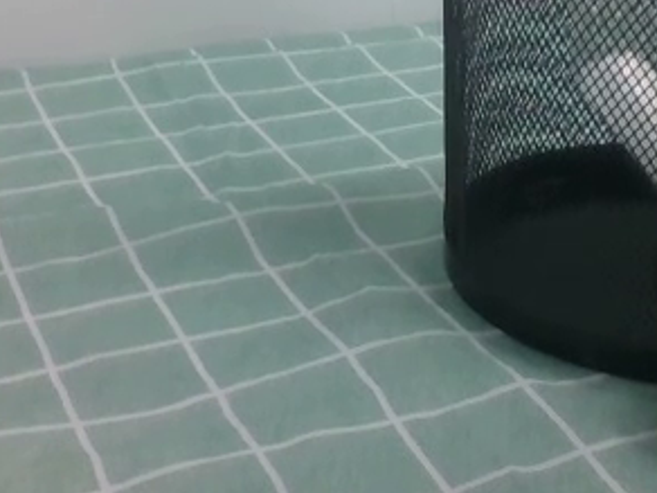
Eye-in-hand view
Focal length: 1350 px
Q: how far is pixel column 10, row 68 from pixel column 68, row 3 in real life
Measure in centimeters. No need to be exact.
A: 5 cm
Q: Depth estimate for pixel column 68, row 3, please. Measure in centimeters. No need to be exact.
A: 71 cm
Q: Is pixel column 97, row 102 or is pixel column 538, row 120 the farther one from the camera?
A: Pixel column 97, row 102
